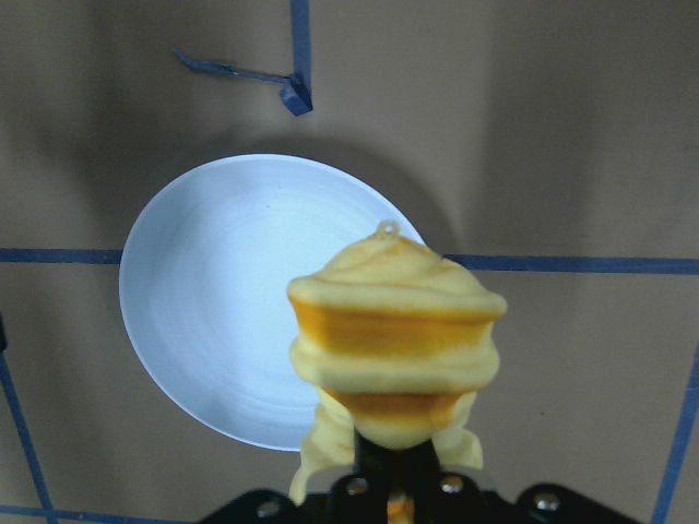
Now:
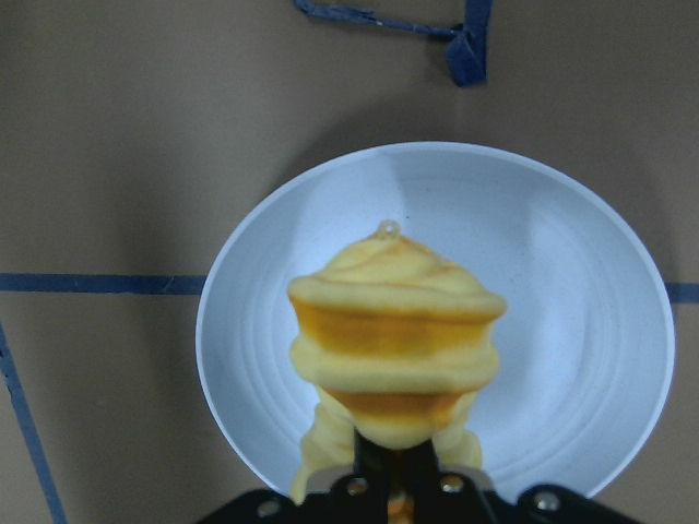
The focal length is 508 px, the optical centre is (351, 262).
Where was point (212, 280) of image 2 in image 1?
[128, 250]
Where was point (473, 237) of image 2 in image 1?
[314, 221]
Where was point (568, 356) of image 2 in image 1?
hidden
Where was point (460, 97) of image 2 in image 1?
[295, 123]
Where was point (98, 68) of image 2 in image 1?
[49, 103]
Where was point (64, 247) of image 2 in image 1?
[29, 230]
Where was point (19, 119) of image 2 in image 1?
out of view
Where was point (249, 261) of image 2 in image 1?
[156, 238]
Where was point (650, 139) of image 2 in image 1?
[425, 152]
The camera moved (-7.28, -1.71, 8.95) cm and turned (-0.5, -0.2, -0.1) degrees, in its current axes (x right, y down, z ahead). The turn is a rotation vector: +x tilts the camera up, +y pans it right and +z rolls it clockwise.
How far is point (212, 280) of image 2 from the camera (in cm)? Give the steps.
Match in image 1: (128, 250)
Lens distortion: small
With the camera's turn undone = (128, 250) rotated by (0.5, 0.2, 0.1) degrees = (130, 245)
Parallax in x = 130 - 212 = -82 px
Pixels from centre = 130 - 351 = -221 px
Depth = (focal length × move right - pixels from centre × move ahead) / parallax = (508 × (-7.28) - (-221) × 8.95) / (-82) = (-3698.24 - (-1977.95)) / (-82) = -1720.29 / (-82) = 21.0 cm
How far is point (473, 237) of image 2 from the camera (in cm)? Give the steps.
Match in image 1: (314, 221)
Lens distortion: small
With the camera's turn undone = (314, 221) rotated by (0.5, 0.2, 0.1) degrees = (316, 216)
Parallax in x = 316 - 473 = -157 px
Pixels from centre = 316 - 351 = -35 px
Depth = (focal length × move right - pixels from centre × move ahead) / parallax = (508 × (-7.28) - (-35) × 8.95) / (-157) = (-3698.24 - (-313.25)) / (-157) = -3384.99 / (-157) = 21.6 cm
